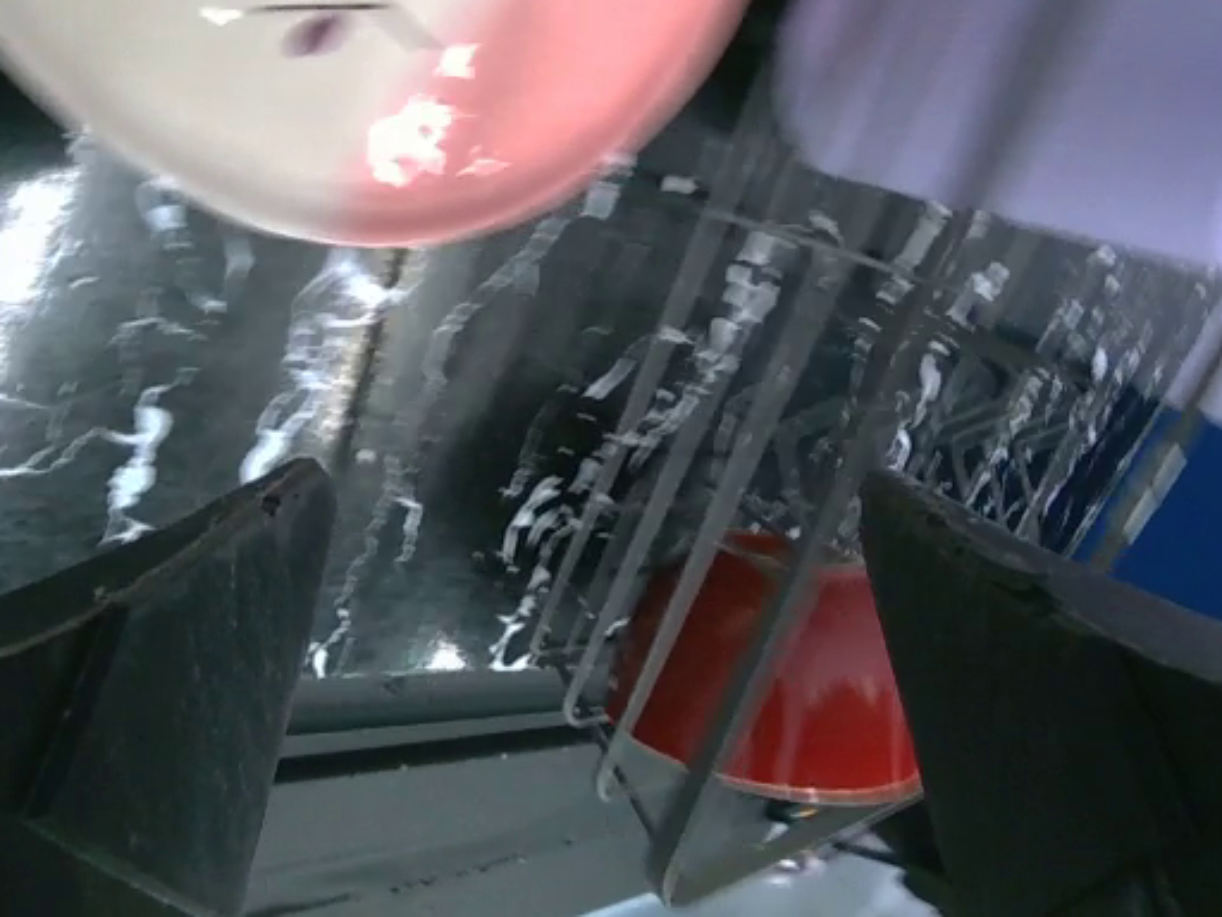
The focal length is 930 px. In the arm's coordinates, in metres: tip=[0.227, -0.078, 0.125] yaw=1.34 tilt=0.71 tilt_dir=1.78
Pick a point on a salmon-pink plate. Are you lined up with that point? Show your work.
Salmon-pink plate: at (378, 8)
Spot straight below the gripper: (331, 236)
Offset right in the image ≈ 0.023 m
Offset up in the image ≈ 0.047 m
Image right, in the arm's axes = (cos(yaw), sin(yaw)) = (cos(1.34), sin(1.34)) = (0.229, 0.973)
Image up, in the arm's axes = (-sin(yaw), cos(yaw)) = (-0.973, 0.229)
Move = offset right * image right + offset up * image up = 0.023 * (0.229, 0.973) + 0.047 * (-0.973, 0.229) = (-0.040, 0.033) m
Target = tip + move = (0.227, -0.078) + (-0.040, 0.033) = (0.187, -0.045) m
Length of the move = sqrt((-0.040)^2 + 0.033^2) = 0.052 m
Lined up (within 0.02 m)? 0.052 >= 0.02, so no
